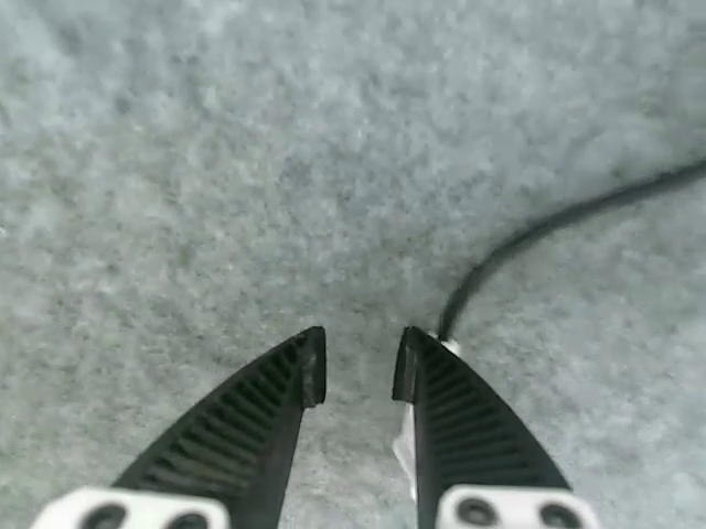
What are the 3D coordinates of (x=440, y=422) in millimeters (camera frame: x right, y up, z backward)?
(14, -30, -94)

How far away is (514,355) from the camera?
0.135 m

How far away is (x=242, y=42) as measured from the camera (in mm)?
99

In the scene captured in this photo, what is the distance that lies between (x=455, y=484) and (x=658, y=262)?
8.0cm

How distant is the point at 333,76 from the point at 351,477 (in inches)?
4.59

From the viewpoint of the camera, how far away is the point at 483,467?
84 mm

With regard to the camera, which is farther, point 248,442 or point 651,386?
point 651,386

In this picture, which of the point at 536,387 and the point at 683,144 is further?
the point at 536,387

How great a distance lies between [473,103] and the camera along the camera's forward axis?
0.105 meters

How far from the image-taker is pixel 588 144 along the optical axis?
109 mm

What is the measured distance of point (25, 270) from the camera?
0.121 meters

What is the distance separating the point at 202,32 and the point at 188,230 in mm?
43

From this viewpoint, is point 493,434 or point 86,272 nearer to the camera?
point 493,434

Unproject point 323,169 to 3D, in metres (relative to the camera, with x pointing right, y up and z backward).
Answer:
(-0.009, 0.021, -0.111)

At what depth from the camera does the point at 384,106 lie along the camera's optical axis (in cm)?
10.5

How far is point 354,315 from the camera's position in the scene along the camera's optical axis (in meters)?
0.128

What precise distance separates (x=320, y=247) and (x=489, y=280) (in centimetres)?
4.3

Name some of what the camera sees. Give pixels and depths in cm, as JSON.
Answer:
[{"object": "black lead", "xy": [530, 236], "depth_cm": 11.9}]
